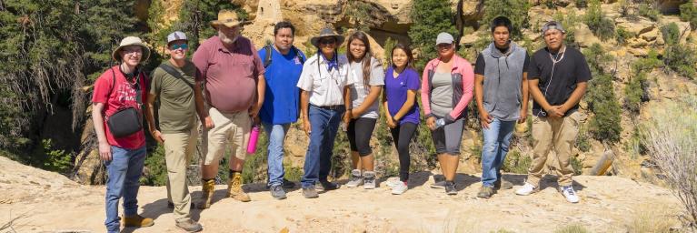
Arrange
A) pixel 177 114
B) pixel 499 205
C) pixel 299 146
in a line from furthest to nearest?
pixel 299 146 > pixel 499 205 > pixel 177 114

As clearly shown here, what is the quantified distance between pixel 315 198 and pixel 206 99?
158 centimetres

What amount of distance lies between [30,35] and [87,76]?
2.26 metres

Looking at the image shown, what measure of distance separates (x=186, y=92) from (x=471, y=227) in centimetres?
286

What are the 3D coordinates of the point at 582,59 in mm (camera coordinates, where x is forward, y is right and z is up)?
(5379, 2410, 586)

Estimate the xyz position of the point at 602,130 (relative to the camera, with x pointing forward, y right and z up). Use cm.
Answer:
(2303, 1120, -62)

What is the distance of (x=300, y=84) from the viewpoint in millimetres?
5430

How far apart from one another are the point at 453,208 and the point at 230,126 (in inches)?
94.8

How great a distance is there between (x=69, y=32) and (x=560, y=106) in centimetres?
1572

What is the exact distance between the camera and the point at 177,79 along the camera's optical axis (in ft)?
15.3

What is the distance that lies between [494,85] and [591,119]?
2013 centimetres

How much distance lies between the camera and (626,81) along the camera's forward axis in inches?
956

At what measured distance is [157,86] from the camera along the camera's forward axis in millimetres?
4621

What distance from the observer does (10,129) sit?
47.6ft

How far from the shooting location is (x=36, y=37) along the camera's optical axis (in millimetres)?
15328

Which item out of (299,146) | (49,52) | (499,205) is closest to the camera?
(499,205)

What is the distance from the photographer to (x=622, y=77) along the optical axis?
24.2 meters

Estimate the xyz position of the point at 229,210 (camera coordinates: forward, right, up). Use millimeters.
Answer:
(5172, -1181, -933)

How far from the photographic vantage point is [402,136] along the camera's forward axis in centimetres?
580

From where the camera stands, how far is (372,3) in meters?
22.5

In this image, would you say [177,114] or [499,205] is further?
[499,205]

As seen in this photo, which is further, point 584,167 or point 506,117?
point 584,167

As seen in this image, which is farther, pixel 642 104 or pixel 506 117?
pixel 642 104
